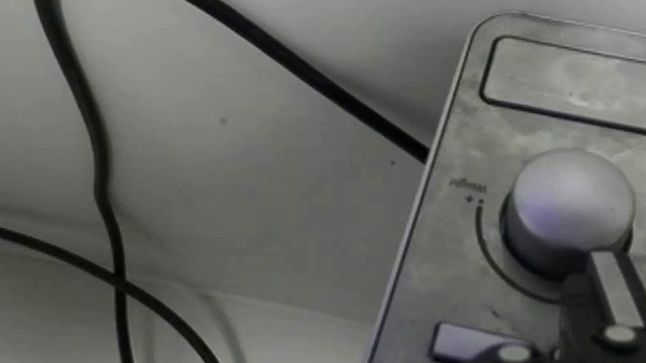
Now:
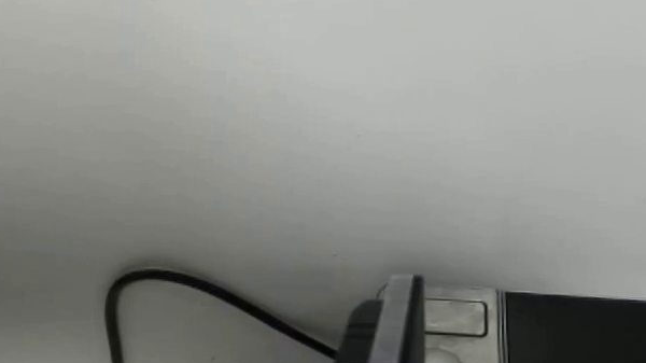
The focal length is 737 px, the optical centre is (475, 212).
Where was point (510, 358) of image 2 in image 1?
out of view
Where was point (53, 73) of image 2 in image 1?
out of view
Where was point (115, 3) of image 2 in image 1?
out of view
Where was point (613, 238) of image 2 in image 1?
out of view
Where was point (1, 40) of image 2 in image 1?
out of view
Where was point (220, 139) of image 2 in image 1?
out of view
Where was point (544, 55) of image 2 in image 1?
out of view
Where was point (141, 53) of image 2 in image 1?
out of view
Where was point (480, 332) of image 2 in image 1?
out of view
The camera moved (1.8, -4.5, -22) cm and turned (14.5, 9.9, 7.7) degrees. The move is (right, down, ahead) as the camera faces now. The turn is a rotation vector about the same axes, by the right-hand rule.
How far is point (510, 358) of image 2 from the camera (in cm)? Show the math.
In image 1: out of view, so can't triangulate
Estimated depth ≈ 42.4 cm
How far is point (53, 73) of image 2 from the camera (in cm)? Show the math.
In image 1: out of view, so can't triangulate
Estimated depth ≈ 37.6 cm
